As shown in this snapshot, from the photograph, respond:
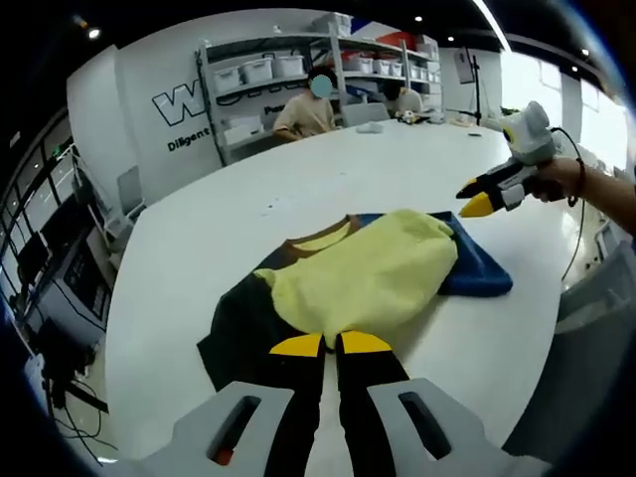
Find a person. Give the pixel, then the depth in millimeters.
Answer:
(307, 109), 1372 millimeters

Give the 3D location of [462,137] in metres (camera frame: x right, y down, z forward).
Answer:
(0.760, -0.547, 0.865)

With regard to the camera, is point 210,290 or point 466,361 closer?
point 466,361

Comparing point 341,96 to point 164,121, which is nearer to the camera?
point 164,121

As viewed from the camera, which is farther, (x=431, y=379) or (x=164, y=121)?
(x=164, y=121)

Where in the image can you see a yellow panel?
[364,278]

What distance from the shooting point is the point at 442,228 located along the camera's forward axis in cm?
24.3

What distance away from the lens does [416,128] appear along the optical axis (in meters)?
1.040

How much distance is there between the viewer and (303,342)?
97 mm

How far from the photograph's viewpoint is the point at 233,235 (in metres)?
0.412

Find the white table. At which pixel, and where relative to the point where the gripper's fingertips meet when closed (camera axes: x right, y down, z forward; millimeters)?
(298, 199), offset (-54, -142, 365)

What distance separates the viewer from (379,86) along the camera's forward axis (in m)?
3.008

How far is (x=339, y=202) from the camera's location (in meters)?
0.449

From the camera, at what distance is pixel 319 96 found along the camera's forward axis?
1.353 meters

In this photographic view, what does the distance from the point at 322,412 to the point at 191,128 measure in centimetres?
268.4

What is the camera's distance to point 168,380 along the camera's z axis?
0.174m

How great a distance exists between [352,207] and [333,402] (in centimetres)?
35.3

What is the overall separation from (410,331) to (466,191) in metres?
0.216

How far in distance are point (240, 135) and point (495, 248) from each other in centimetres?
216.2

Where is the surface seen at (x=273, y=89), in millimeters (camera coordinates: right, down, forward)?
(-637, -1930, 2199)
